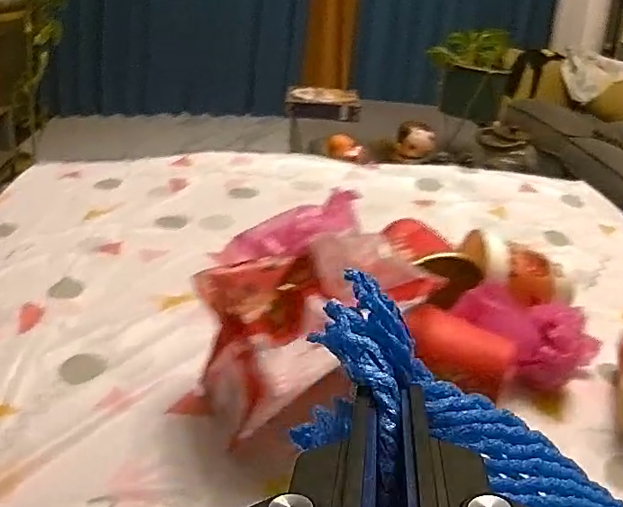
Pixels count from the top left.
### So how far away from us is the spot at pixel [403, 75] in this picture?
3.28 meters.

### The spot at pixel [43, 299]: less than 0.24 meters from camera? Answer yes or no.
No.

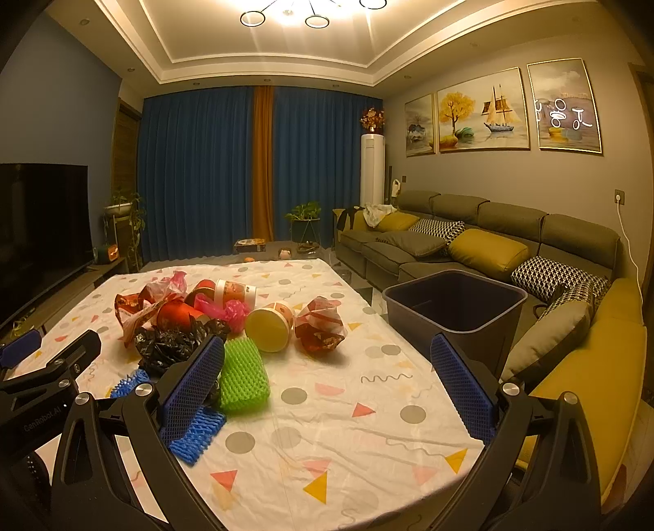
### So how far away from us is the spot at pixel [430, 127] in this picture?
2.50 meters.

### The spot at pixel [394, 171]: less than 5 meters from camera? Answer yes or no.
Yes.

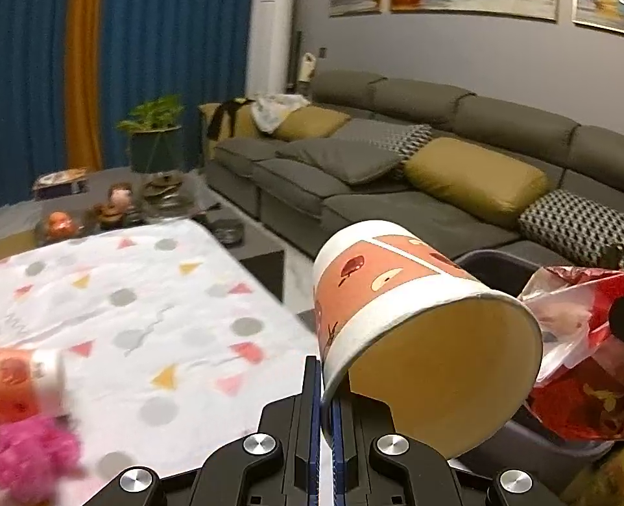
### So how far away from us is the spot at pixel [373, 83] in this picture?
2.37 meters.

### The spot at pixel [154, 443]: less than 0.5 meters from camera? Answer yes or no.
Yes.

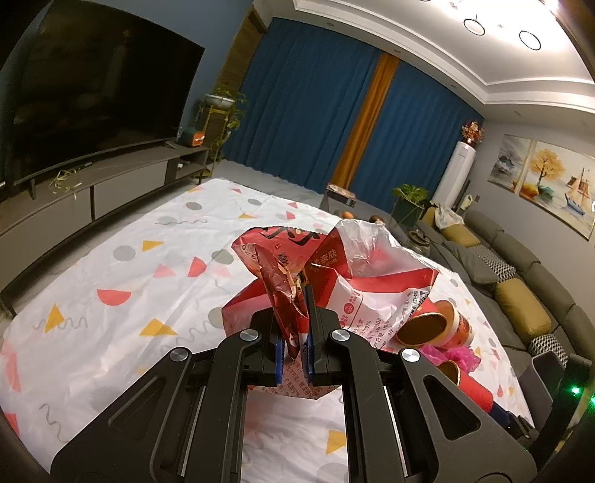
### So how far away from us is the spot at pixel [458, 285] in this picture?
0.51 meters.

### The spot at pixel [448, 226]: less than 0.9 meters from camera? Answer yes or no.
No.

